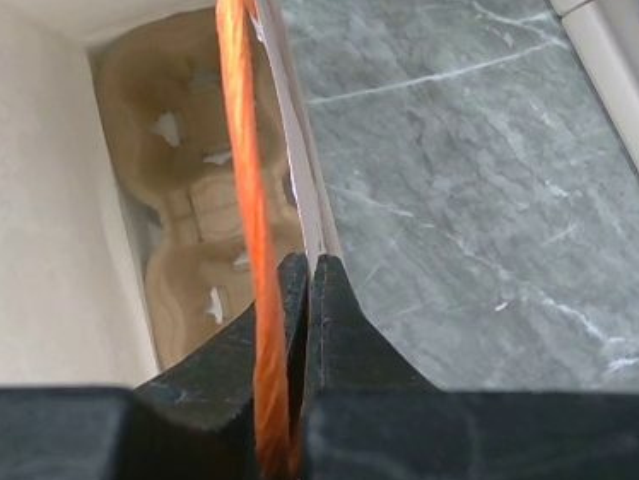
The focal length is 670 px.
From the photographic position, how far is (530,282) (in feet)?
1.445

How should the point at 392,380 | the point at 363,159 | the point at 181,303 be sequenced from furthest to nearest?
the point at 363,159 → the point at 181,303 → the point at 392,380

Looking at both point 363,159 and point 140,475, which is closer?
point 140,475

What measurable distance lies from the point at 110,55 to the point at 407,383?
1.055ft

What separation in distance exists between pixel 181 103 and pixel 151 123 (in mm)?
21

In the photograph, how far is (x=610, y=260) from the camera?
44.6 centimetres

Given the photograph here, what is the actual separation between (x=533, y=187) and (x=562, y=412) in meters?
0.428

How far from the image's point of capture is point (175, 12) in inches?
13.92

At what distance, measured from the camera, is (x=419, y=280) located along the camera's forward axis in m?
0.433

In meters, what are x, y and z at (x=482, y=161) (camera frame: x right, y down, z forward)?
(0.107, -0.052, 0.435)

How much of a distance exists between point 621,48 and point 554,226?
12.2cm

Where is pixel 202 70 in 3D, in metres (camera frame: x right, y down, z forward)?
(-0.066, -0.095, 0.373)

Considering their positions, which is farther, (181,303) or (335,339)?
(181,303)

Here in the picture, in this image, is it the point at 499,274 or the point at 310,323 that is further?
the point at 499,274

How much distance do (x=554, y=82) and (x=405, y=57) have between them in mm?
103

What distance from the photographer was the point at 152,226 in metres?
0.374

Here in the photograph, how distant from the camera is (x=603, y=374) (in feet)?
1.468

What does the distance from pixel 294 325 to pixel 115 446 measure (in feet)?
0.231

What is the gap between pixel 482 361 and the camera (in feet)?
1.439

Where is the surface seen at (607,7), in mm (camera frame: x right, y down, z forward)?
(184, -148, 412)

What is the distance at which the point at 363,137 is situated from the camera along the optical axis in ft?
1.399

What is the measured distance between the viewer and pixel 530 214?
17.28 inches

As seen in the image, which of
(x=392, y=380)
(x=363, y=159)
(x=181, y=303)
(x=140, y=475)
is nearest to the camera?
(x=140, y=475)
